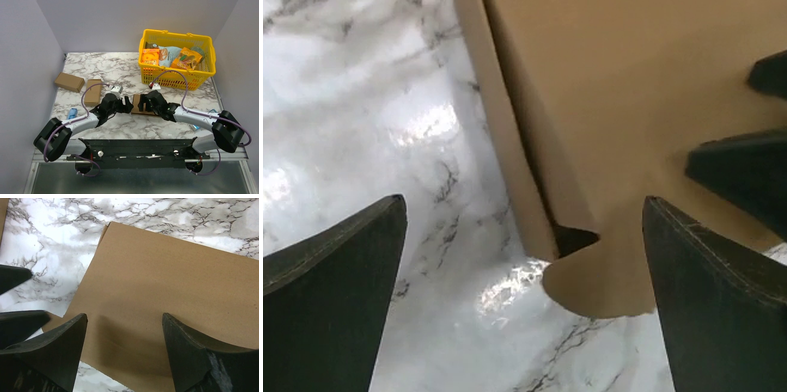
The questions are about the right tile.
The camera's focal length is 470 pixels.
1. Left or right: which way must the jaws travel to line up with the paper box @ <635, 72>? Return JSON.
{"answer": "right"}
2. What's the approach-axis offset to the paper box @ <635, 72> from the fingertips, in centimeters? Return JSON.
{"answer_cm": 7.3}
